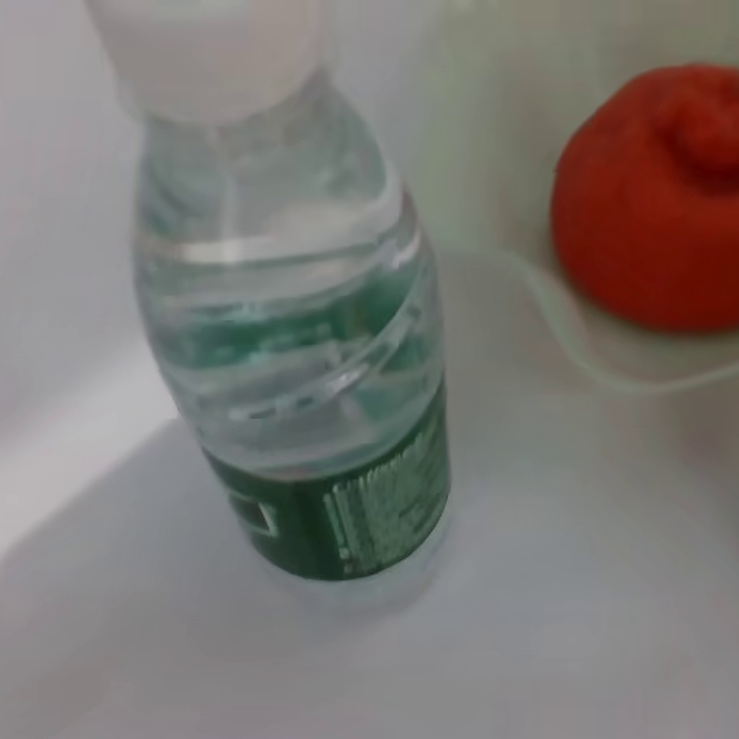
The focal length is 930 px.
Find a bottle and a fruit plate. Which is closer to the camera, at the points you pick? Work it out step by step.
Bottle: pixel (287, 291), depth: about 15.8 cm
Fruit plate: pixel (516, 73), depth: about 33.0 cm
Compare the depths: 15.8 < 33.0
Closer to the camera: bottle
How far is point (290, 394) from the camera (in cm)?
17.2
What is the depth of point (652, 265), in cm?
27.5
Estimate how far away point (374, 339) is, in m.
0.172
